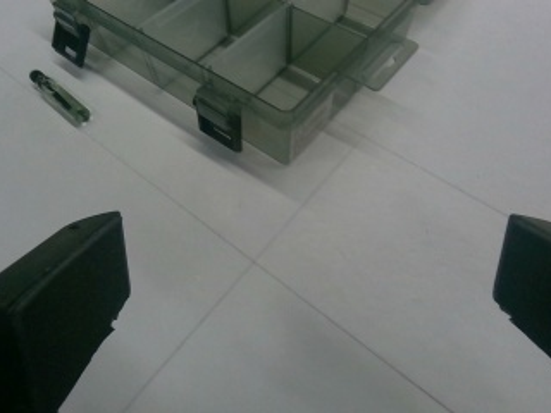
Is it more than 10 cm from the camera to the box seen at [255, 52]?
yes
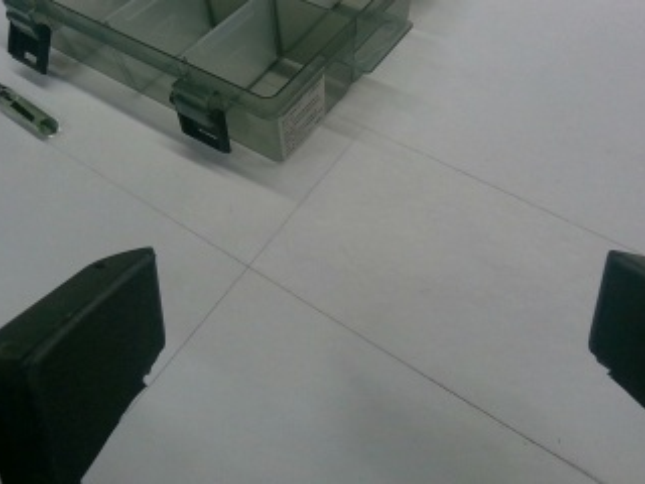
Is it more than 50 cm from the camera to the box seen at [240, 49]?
no
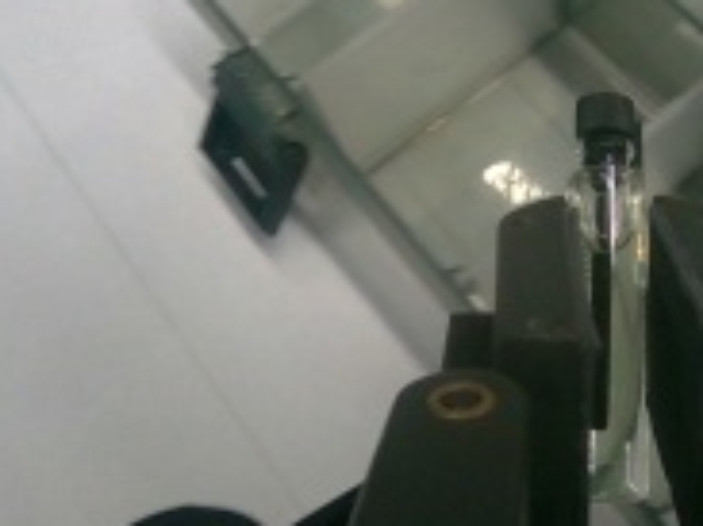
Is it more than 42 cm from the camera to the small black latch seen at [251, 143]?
no
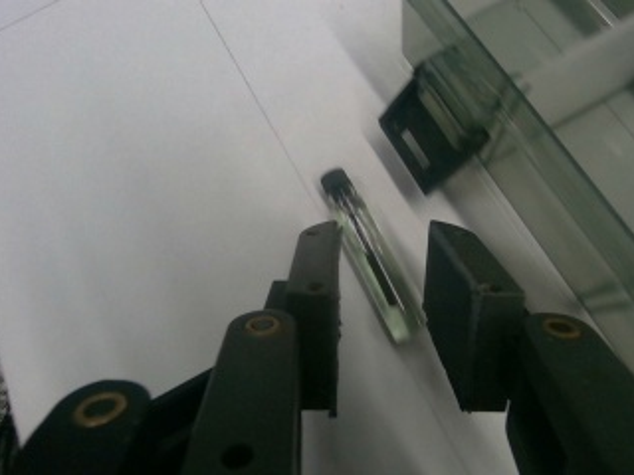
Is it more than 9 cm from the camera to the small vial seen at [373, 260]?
yes
